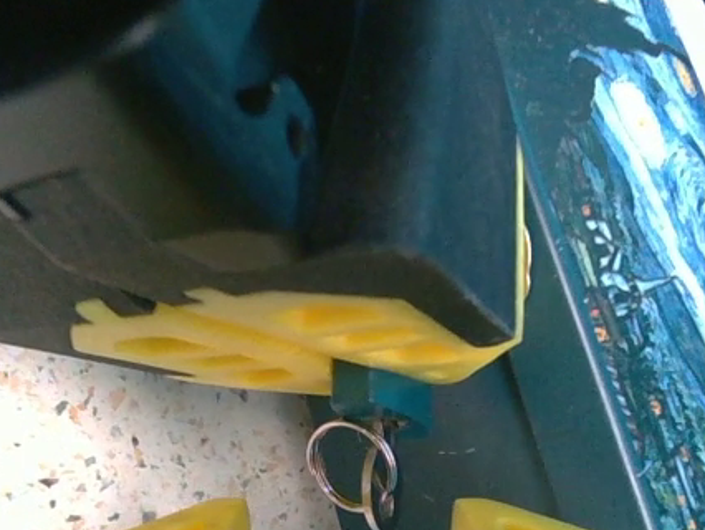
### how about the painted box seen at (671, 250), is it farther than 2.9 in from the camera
Yes.

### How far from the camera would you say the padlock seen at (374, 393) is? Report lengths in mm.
Estimated at 92 mm.

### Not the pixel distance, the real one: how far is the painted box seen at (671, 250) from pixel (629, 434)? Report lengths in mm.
Around 55 mm.

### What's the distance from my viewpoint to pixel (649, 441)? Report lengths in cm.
Roughly 10.9 cm.

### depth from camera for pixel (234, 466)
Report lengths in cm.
Its depth is about 15.2 cm.

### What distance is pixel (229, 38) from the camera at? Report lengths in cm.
Estimated at 3.6 cm.

